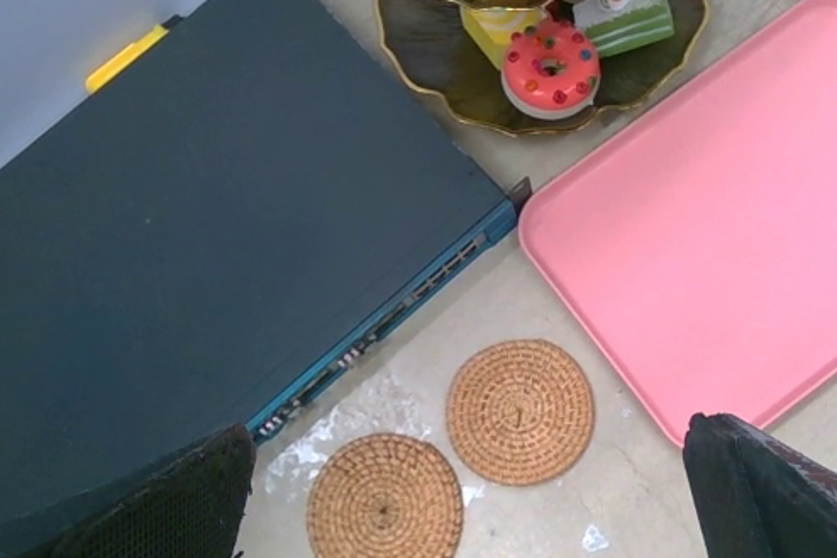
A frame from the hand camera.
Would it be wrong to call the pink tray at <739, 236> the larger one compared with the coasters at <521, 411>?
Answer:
no
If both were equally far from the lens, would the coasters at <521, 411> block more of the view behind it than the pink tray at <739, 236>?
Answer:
no
